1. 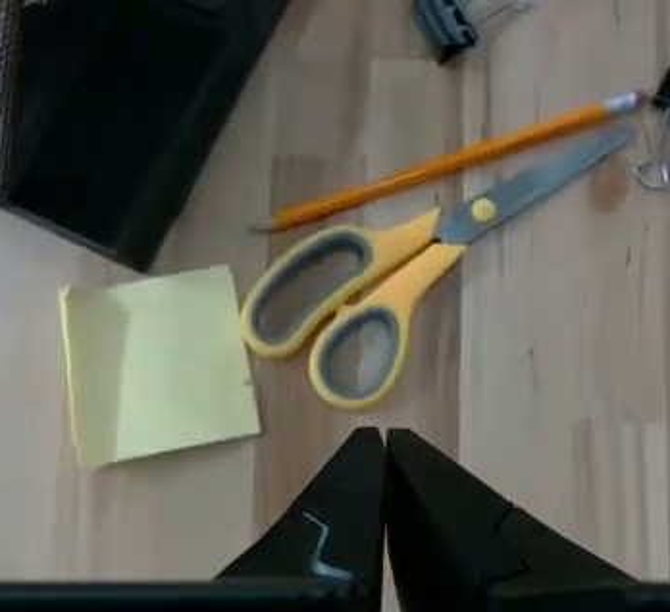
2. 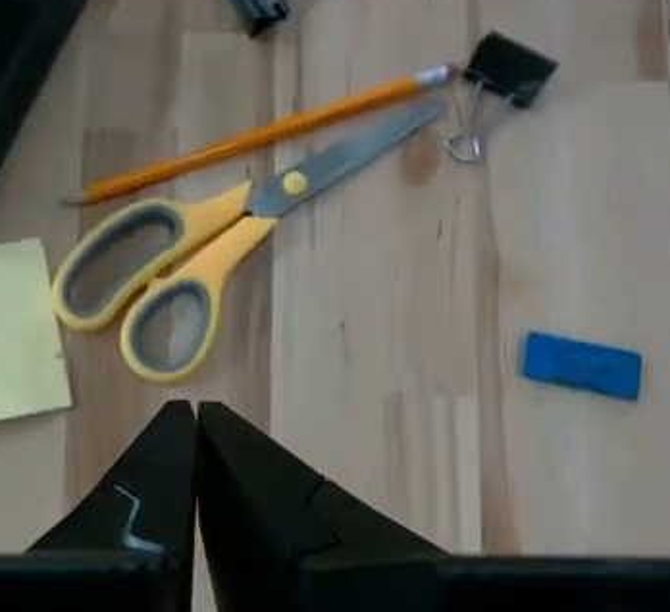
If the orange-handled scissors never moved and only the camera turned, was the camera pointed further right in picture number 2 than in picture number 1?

yes

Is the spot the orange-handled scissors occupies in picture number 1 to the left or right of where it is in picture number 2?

right

